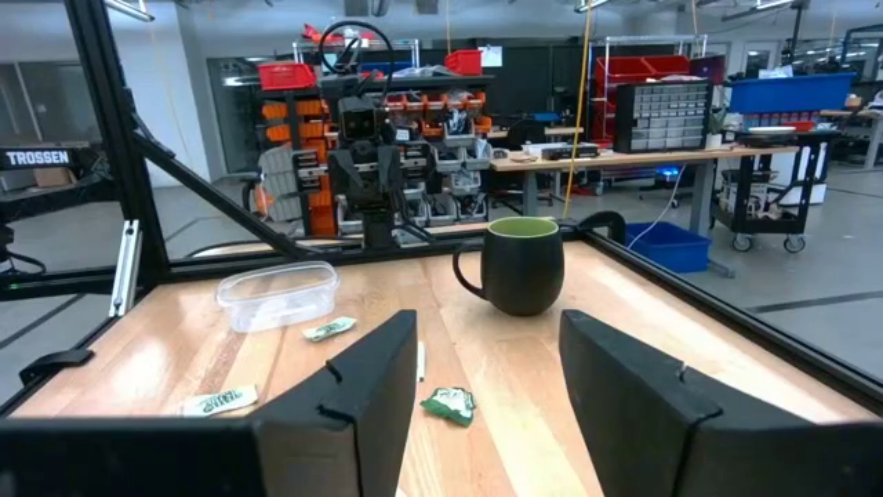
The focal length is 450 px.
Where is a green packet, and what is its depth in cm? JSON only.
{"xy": [449, 402], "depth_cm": 38.2}
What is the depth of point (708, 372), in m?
0.415
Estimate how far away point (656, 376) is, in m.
0.071
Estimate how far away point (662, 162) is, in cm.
241.3
